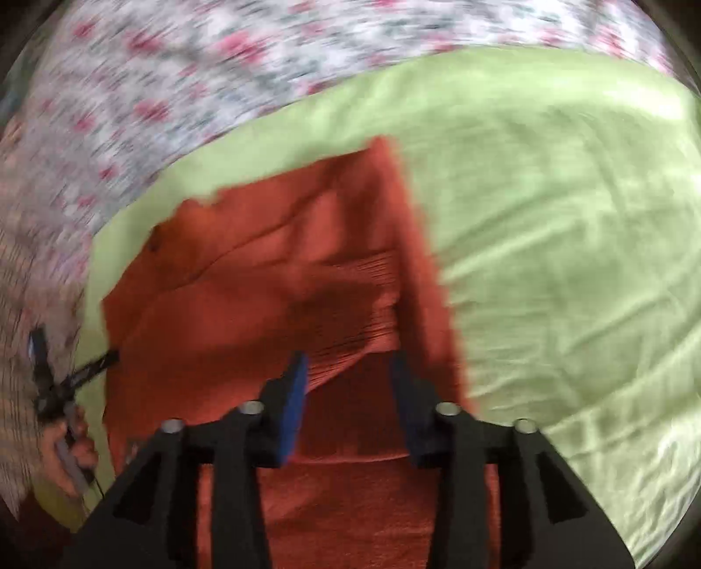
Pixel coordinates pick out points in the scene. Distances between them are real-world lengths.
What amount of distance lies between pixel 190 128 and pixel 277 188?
0.594ft

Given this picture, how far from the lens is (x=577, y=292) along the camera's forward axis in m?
0.113

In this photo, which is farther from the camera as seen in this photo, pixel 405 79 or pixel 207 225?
pixel 207 225

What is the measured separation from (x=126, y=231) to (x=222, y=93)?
0.907ft

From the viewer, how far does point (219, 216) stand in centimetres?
22.4

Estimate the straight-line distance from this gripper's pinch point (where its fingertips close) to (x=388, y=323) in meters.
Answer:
0.032

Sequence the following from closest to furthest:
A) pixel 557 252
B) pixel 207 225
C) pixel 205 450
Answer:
1. pixel 205 450
2. pixel 557 252
3. pixel 207 225

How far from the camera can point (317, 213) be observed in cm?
18.4

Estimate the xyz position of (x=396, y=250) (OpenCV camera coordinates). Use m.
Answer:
(0.028, -0.023, 0.155)

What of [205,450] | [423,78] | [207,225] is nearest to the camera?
[205,450]

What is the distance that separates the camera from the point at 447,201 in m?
0.159

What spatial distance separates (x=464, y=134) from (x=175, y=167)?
341 millimetres

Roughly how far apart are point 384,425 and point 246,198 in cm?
21.0

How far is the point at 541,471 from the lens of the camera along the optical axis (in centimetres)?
4.9

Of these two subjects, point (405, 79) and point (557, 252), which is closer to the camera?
point (557, 252)

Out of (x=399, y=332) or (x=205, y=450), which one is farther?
(x=399, y=332)

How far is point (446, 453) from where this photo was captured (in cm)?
6.4

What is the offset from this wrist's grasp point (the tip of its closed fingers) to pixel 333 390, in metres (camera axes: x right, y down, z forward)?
(-0.010, 0.023, 0.022)

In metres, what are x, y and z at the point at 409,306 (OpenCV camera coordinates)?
(0.034, 0.009, 0.147)

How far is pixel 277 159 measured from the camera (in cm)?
23.3

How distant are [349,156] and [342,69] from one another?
12.3cm

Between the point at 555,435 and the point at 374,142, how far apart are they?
209 mm

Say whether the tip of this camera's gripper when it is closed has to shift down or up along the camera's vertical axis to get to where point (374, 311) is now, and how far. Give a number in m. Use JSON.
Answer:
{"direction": "up", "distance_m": 0.025}

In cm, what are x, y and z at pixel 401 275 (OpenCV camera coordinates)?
(3.0, -0.8, 15.2)

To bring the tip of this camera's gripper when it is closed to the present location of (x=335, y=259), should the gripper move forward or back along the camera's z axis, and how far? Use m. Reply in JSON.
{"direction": "forward", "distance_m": 0.046}

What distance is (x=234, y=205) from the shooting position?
0.728 ft

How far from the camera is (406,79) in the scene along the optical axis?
7.03 inches
